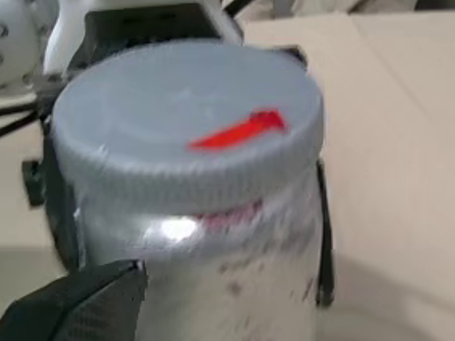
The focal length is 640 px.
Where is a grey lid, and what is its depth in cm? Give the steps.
Position in the image: (129, 119)
Opposite edges: (53, 127), (322, 127)
Span in the image = 322 − 53 = 269 px
Real span ≈ 4.6 cm
Depth = focal length × real span / span in the image = 640 × 4.6 / 269 = 10.9 cm
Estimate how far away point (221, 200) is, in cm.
10.3
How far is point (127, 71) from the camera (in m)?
0.119
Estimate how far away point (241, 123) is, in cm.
10.8
